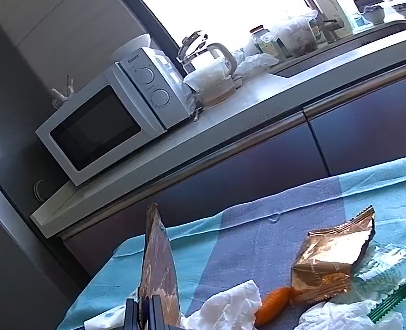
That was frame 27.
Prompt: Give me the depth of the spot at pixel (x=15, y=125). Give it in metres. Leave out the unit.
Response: 0.879

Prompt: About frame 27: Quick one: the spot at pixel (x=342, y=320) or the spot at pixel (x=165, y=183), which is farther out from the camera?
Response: spot at pixel (x=165, y=183)

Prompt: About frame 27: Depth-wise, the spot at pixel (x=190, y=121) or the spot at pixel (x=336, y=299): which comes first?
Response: spot at pixel (x=336, y=299)

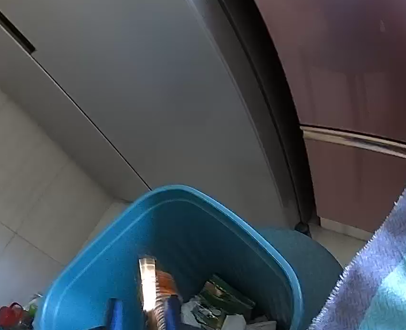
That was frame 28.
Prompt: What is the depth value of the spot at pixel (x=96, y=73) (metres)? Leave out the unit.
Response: 0.634

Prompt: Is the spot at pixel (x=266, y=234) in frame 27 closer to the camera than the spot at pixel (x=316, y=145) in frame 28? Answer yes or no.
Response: Yes.

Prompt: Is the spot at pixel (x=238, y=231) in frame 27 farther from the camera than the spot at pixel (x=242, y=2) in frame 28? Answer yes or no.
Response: No.

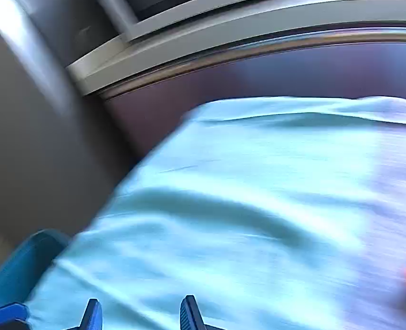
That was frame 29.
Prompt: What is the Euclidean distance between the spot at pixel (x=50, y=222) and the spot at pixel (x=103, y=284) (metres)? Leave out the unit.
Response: 0.901

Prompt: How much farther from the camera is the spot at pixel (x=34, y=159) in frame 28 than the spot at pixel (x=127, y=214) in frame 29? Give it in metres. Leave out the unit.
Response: 0.846

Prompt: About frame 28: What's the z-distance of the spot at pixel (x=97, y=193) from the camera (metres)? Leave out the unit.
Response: 1.378

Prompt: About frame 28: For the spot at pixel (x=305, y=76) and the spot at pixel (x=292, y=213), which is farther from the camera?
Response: spot at pixel (x=292, y=213)

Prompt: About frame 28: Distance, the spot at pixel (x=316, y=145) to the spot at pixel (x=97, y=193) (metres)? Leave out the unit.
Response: 1.102

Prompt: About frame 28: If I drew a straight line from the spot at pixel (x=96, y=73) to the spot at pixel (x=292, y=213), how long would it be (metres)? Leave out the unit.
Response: 0.597

